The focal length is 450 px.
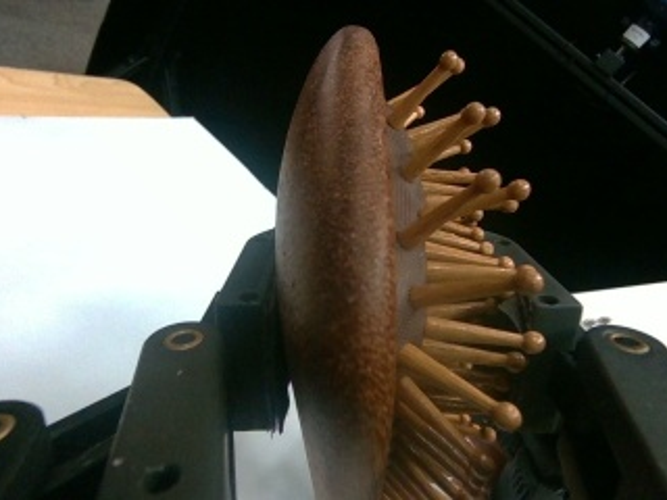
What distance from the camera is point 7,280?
0.852 ft

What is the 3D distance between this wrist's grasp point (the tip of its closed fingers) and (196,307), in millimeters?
245

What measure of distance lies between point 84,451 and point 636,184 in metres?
1.092

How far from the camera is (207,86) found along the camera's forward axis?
52.57 inches

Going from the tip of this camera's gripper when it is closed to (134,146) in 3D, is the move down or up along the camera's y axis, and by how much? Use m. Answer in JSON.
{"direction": "up", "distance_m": 0.104}

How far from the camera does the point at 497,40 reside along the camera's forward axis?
3.184 ft

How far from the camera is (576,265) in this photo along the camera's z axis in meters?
1.014

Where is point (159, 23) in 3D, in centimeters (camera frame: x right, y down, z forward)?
(-49.5, -64.4, 128.3)

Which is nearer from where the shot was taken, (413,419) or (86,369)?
(413,419)

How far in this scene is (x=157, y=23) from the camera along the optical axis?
1.286 m

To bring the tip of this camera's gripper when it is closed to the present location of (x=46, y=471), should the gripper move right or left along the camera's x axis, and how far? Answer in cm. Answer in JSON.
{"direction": "left", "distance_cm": 4.7}

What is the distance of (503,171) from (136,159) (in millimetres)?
851

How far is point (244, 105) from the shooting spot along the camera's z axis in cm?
129.5

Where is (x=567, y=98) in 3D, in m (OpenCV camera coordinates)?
(0.490, -0.316, 0.938)

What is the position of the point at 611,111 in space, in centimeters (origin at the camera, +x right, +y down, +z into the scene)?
(56.4, -28.1, 90.7)

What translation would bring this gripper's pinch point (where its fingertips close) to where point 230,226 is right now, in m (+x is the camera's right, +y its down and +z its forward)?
(-0.107, -0.030, 0.312)

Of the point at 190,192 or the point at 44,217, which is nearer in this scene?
the point at 44,217

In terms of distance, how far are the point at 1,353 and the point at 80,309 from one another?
0.162 ft

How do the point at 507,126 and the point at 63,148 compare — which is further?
the point at 507,126

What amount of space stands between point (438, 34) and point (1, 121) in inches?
36.33

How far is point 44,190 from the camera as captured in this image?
324mm

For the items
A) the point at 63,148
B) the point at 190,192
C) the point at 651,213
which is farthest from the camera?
the point at 651,213

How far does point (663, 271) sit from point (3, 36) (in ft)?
6.617

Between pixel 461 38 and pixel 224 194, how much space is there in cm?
79.1

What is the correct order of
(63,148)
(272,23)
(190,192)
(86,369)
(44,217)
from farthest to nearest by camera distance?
(272,23), (190,192), (63,148), (44,217), (86,369)

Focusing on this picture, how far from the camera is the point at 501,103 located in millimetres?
1000

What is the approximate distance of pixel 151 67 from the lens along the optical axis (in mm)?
1331
